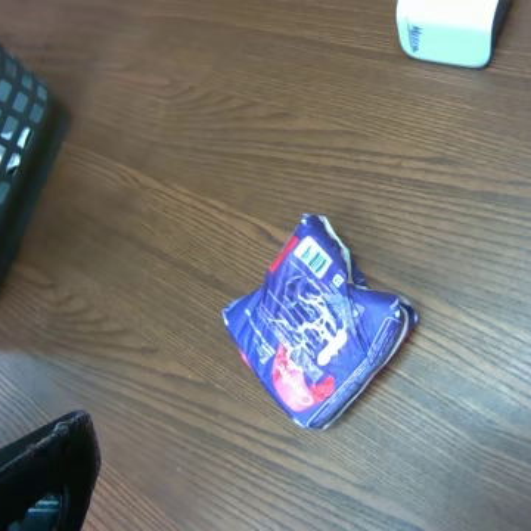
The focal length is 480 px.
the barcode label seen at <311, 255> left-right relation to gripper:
left
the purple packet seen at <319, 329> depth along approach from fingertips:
24 centimeters
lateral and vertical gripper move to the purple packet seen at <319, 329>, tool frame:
1 centimeter left, then 13 centimeters down
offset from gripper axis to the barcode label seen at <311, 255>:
1 centimeter left, 8 centimeters down
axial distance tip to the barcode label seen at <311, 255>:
28 centimeters
